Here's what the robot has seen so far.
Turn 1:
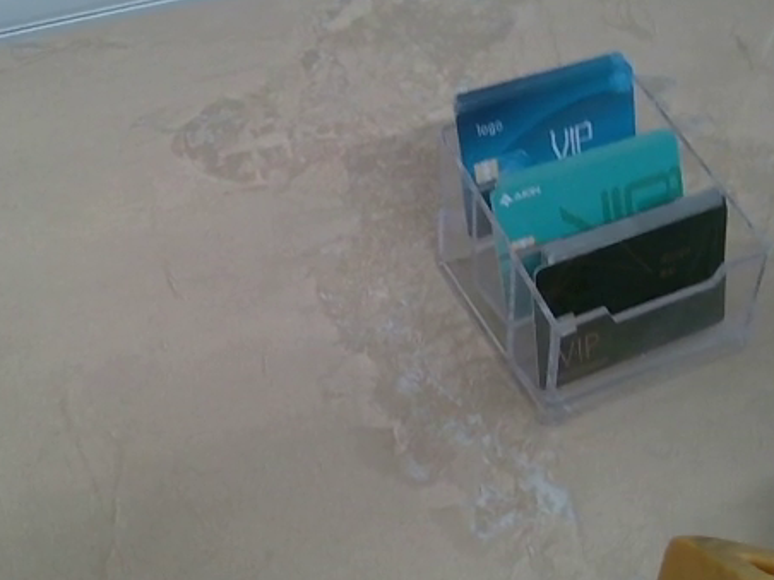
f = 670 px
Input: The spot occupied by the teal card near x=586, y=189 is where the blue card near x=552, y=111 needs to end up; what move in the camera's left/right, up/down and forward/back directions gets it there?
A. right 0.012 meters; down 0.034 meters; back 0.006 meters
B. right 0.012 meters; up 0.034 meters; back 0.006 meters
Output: A
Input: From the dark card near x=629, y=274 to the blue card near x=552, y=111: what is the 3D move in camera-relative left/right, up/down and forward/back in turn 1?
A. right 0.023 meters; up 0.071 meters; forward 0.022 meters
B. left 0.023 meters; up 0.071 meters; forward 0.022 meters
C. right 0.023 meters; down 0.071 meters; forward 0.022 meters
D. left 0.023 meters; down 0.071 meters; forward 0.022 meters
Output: B
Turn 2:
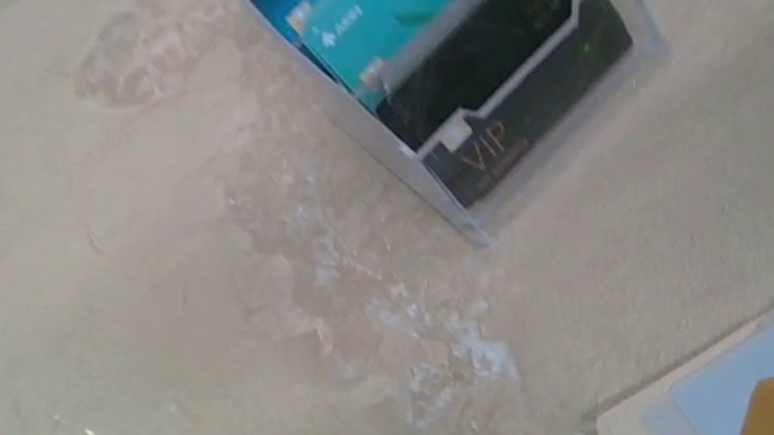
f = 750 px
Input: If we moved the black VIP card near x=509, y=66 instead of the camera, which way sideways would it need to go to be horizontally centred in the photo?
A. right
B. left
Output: B
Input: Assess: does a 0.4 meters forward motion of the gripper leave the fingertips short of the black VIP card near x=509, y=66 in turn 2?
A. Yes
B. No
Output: B
